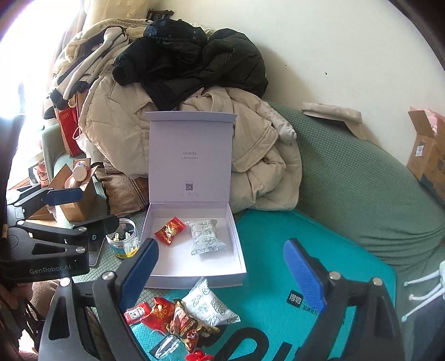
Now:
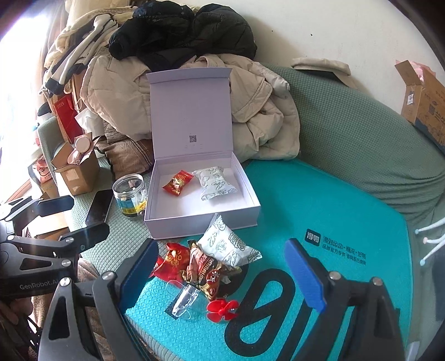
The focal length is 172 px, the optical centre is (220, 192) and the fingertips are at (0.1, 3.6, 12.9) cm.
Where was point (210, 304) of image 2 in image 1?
[188, 355]
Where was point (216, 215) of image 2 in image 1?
[202, 278]
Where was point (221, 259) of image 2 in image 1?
[202, 319]
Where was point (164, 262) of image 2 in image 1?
[151, 313]
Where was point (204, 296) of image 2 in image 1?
[184, 347]
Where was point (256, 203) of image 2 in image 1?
[243, 268]
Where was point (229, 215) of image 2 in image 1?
[214, 278]
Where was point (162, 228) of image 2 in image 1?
[151, 281]
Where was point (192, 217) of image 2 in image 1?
[179, 277]
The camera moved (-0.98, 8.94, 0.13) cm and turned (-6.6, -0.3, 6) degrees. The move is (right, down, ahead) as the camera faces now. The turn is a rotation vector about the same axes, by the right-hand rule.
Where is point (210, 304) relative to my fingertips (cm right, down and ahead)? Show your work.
Same point in image 1: (188, 355)
Lens distortion: too large to triangulate
Estimated depth ≈ 20.9 cm
Right of the camera ≈ -1.5 cm
Down from the camera ≈ 16.3 cm
From the fingertips = (right, down, depth) - fingertips = (-1.5, 16.3, 20.9) - (0.1, 3.6, 12.9) = (-1.6, 12.7, 8.0) cm
Would closing now pinch that exact spot? no
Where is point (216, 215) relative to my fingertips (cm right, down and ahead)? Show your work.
Same point in image 1: (202, 278)
Lens distortion: too large to triangulate
Estimated depth ≈ 31.1 cm
Right of the camera = (x - centre x) · depth / focal length = (216 - 220) · 31.1 / 172 = -0.7 cm
Down from the camera = (y - centre y) · depth / focal length = (215 - 192) · 31.1 / 172 = 4.2 cm
From the fingertips = (right, down, depth) - fingertips = (-0.7, 4.2, 31.1) - (0.1, 3.6, 12.9) = (-0.8, 0.6, 18.2) cm
Would closing now pinch that exact spot? no
